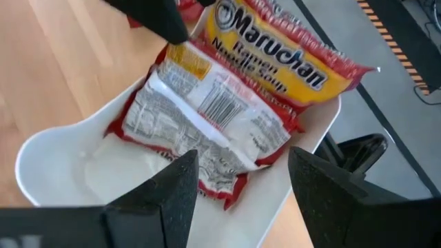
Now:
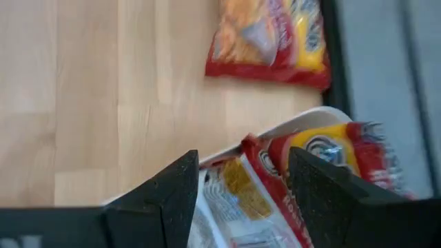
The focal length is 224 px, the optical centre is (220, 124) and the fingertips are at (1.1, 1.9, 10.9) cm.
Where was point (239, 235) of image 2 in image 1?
[202, 102]
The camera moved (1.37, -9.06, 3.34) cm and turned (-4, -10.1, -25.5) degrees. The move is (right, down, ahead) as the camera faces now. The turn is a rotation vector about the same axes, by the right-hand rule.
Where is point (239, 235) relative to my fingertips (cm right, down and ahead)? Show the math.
In image 1: (202, 102)
Lens distortion: small
Corrected for the turn = (202, 102) rotated by (4, 10.1, 25.5) degrees = (255, 89)
Parallax in y = 89 - 235 = -146 px
Pixels from centre = 89 - 124 = -35 px
Depth = (focal length · move down - pixels from centre · move ahead) / parallax = (224 · (-9.06) - (-35) · 3.34) / (-146) = (-2029.44 - (-116.9)) / (-146) = -1912.54 / (-146) = 13.1 cm
Right of the camera = (x - centre x) · depth / focal length = (239 - 220) · 13.1 / 224 = 1.1 cm
Down from the camera = (y - centre y) · depth / focal length = (235 - 124) · 13.1 / 224 = 6.5 cm
Offset = (right, down, depth) - fingertips = (1.1, 6.5, 13.1) - (1.1, 1.9, 10.9) = (0.0, 4.6, 2.2) cm
Would closing now pinch that exact spot? no
